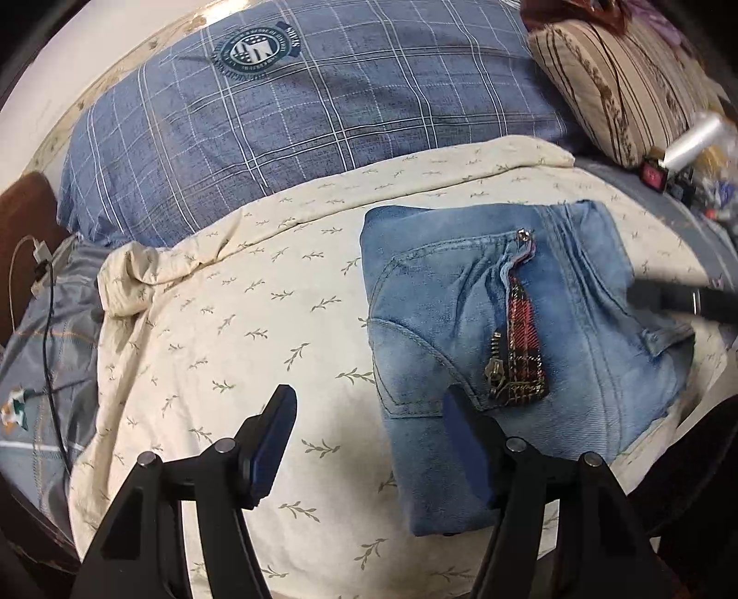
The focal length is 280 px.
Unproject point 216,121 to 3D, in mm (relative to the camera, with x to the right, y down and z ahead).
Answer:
(-256, -331, 344)

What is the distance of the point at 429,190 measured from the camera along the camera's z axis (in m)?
0.340

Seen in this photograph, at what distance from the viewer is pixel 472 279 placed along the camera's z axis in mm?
156

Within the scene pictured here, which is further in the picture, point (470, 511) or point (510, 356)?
point (510, 356)

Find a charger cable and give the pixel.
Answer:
(50, 303)

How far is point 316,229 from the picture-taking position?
337mm

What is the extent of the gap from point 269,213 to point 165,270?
7.40 inches

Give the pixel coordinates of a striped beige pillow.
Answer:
(614,79)

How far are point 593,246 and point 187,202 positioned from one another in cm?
56.4

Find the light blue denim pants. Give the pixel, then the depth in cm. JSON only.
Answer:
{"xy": [466, 318], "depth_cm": 14.5}

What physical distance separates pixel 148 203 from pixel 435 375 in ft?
1.809

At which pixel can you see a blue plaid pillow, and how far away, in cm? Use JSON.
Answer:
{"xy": [323, 106], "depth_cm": 36.7}

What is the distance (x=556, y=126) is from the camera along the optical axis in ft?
1.293

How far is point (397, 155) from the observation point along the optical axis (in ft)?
1.398

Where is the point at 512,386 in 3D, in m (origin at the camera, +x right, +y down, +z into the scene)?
(0.067, 0.032, 0.116)

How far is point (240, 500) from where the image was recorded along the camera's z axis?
60mm

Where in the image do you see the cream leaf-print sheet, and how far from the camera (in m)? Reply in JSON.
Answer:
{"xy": [231, 323], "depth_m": 0.265}

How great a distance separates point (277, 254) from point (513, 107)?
0.520 meters

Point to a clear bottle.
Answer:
(692, 143)

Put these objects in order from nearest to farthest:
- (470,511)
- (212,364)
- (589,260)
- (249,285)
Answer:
(470,511) → (589,260) → (212,364) → (249,285)

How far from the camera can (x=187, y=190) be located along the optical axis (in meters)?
0.387

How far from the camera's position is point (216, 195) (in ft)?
1.326

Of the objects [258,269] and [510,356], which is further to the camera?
[258,269]
